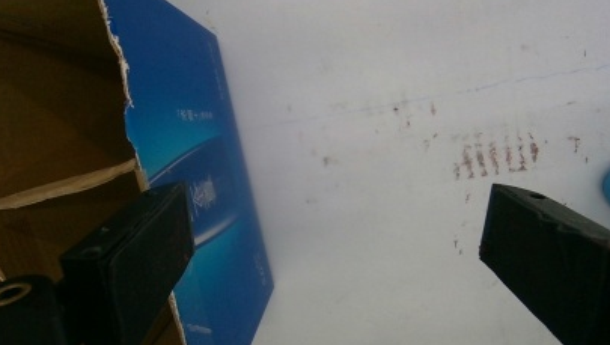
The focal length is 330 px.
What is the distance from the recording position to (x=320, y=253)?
321mm

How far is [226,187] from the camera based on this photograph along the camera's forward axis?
249 millimetres

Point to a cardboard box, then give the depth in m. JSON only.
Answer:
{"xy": [51, 128], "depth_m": 0.216}

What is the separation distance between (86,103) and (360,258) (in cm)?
27.0

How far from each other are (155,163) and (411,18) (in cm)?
23.3

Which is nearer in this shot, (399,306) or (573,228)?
(573,228)

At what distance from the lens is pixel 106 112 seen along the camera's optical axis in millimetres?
269

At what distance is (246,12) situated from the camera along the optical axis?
0.931 ft

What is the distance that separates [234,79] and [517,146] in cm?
25.7

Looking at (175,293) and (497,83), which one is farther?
(497,83)

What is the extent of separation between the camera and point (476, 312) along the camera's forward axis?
12.50 inches

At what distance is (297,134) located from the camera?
0.984 feet

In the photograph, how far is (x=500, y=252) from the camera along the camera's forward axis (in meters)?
0.084

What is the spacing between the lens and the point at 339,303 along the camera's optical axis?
32.9cm

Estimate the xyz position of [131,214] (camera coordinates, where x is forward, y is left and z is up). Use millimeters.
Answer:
(76, 41, -10)

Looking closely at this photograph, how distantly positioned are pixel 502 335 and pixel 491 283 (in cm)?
5.7

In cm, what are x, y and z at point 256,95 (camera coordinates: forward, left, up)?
(29.7, 4.4, 7.0)
